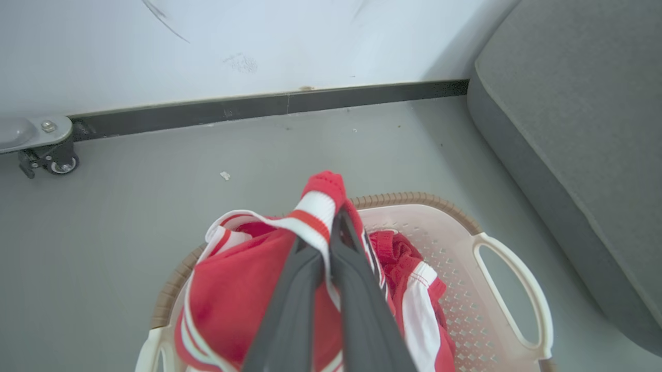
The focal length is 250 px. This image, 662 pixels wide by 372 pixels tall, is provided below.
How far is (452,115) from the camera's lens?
586 millimetres

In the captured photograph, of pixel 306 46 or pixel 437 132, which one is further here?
pixel 437 132

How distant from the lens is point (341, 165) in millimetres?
449

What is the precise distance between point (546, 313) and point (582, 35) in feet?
1.170

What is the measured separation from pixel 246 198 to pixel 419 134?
14.56 inches

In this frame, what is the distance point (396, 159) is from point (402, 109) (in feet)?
0.481

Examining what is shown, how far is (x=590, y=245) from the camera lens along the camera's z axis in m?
0.347

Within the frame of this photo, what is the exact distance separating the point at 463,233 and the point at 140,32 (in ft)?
1.395

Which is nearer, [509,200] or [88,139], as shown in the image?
[88,139]

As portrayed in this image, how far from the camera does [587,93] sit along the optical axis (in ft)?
1.035

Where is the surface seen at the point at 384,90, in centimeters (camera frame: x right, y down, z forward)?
(11.0, -18.3, 51.9)

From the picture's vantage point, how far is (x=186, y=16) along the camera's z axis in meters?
0.287

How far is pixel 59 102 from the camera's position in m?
0.312

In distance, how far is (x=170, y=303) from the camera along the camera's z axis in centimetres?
16.9

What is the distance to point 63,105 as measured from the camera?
0.319m

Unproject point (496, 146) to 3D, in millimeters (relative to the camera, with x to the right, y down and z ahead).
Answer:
(309, -60, 467)

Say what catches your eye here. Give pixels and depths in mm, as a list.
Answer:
- dark skirting strip [258, 105]: 440 mm
- big grey woven-fabric sofa [579, 128]: 330 mm
- small black caster wheel [55, 167]: 322 mm

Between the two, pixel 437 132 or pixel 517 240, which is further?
pixel 437 132
